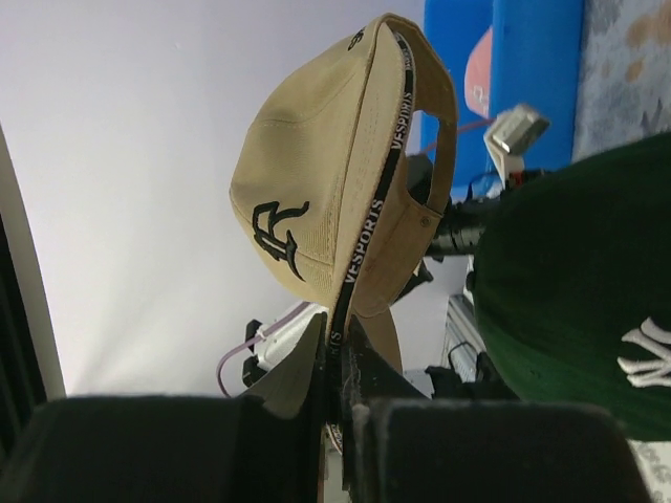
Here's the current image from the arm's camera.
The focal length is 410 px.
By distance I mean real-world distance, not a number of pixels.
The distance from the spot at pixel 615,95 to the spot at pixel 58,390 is 125.9 centimeters.
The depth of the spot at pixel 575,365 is 20.0 centimeters.
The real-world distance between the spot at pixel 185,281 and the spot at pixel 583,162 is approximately 85.5 centimeters.
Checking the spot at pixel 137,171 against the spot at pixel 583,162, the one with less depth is the spot at pixel 583,162.
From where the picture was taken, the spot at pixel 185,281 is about 92.1 centimeters away.
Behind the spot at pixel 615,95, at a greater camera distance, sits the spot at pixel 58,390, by 54.5 centimeters.
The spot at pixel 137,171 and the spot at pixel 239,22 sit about 35.0 centimeters from each other.
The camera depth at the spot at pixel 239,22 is 74.1 centimeters.
